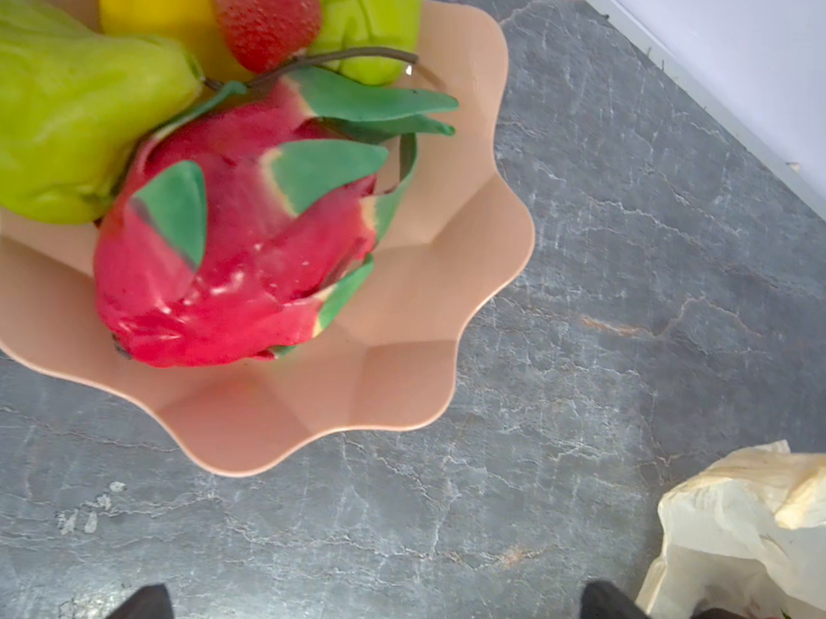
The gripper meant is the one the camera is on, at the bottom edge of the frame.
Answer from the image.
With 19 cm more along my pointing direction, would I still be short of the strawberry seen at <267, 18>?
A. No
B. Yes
A
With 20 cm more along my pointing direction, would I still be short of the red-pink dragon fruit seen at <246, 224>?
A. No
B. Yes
A
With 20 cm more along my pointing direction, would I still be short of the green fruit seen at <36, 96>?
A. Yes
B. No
B
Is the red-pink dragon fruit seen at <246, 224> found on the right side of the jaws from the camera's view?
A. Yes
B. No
B
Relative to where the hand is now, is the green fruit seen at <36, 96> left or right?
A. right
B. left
B
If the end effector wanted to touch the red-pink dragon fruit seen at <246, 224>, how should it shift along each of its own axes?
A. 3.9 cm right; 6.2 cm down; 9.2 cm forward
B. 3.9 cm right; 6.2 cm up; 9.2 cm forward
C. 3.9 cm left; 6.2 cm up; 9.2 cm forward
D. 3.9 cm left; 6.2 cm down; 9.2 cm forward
C
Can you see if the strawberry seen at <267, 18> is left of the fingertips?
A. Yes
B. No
A
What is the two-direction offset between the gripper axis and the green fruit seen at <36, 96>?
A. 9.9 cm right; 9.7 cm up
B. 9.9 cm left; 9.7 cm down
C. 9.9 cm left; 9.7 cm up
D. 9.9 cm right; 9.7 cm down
C
